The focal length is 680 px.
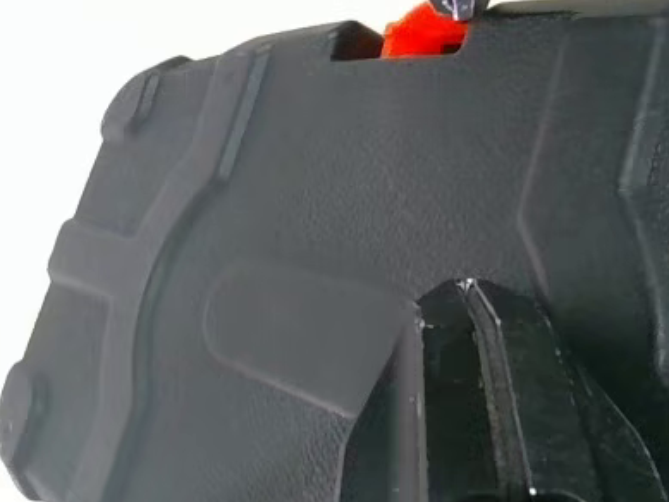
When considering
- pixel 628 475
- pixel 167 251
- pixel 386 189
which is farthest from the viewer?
pixel 167 251

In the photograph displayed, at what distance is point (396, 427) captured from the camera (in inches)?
2.57

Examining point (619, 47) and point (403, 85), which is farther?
point (403, 85)

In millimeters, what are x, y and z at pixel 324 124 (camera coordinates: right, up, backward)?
(-2, 25, -139)

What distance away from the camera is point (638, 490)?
0.06 metres

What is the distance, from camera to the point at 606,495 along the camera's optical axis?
0.06 meters

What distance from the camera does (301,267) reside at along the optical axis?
0.13 metres

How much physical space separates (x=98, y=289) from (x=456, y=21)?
0.378ft

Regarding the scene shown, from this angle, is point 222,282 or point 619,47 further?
point 222,282

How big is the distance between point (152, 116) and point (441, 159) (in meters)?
0.11

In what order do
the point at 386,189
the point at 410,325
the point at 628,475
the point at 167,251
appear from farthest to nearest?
the point at 167,251 > the point at 386,189 > the point at 410,325 > the point at 628,475

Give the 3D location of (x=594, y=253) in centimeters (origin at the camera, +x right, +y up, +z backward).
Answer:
(3.6, 0.0, -9.0)

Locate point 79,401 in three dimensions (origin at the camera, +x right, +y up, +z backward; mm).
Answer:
(-63, -38, -177)

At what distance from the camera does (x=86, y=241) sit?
198 mm

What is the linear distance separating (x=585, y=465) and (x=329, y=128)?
9.2 centimetres

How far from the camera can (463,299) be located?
0.09 m

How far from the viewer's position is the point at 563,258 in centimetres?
9.2

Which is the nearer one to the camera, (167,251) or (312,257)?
(312,257)

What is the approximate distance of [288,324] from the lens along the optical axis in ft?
0.42

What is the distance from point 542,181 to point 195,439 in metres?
0.09

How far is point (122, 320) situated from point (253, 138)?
0.181ft

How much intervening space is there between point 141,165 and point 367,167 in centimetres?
8.9

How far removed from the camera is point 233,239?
0.485 ft
